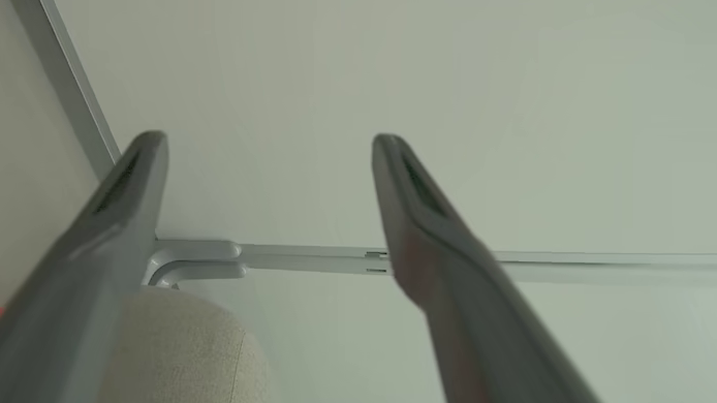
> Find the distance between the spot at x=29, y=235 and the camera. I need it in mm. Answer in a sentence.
I'd say 659 mm.
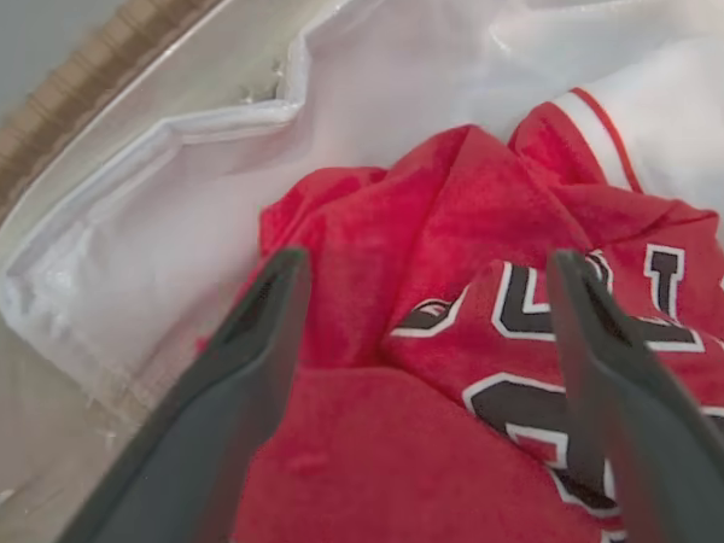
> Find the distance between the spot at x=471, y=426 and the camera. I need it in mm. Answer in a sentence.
I'd say 163 mm.
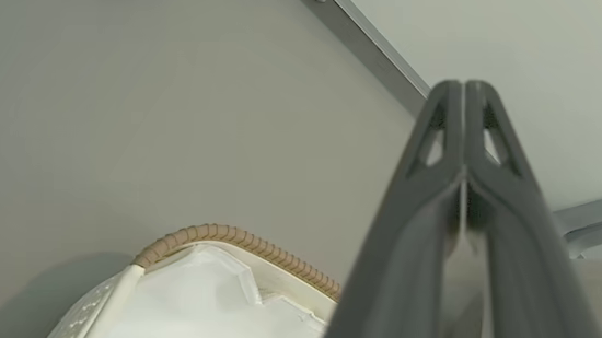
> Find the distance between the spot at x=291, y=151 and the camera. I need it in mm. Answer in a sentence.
I'd say 688 mm.
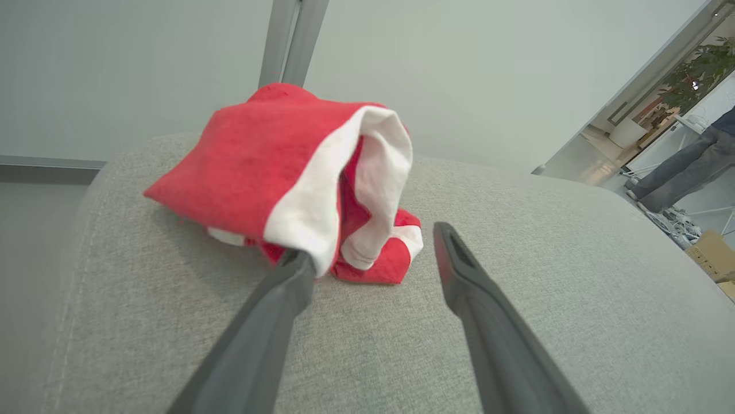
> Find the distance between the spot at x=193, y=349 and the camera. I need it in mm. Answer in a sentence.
I'd say 138 mm.
